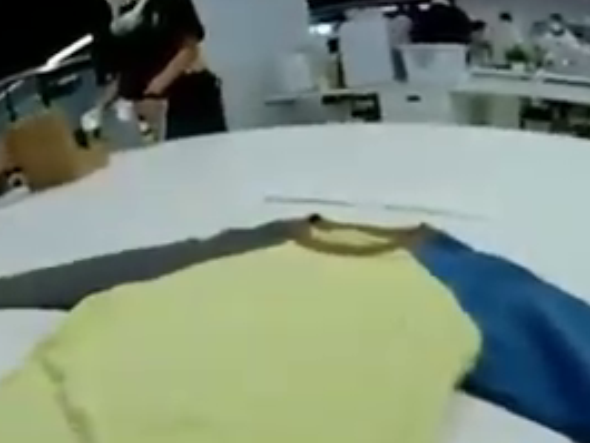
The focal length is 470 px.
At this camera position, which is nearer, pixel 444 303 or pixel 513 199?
pixel 444 303

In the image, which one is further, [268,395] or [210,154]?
[210,154]

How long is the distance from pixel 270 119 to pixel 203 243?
2.82 metres

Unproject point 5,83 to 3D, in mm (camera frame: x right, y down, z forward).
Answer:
(-3357, -1944, 4791)

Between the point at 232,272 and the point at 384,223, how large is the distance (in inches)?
6.95

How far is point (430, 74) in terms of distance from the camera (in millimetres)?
2389

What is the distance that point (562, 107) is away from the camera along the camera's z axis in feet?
14.10

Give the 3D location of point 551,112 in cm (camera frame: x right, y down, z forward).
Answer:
(255.9, -131.8, 435.3)

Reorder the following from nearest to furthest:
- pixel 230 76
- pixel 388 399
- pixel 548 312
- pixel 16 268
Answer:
pixel 388 399 → pixel 548 312 → pixel 16 268 → pixel 230 76

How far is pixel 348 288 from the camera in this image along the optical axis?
0.33 meters

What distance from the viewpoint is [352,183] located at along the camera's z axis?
64.1 cm

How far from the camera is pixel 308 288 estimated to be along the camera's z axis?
13.25 inches

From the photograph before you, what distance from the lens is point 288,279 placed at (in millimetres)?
354

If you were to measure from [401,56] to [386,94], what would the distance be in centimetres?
27.2

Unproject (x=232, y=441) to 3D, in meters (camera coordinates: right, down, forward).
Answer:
(-0.031, 0.105, 0.208)

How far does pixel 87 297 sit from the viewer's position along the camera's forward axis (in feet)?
1.32

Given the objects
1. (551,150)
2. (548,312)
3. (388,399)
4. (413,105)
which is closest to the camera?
(388,399)

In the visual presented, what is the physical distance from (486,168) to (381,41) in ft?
6.68

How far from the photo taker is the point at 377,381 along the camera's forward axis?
9.01 inches

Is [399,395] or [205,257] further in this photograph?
[205,257]

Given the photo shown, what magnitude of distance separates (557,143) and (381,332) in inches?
29.08

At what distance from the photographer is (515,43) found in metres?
4.84

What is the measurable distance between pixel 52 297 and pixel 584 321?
0.48 metres
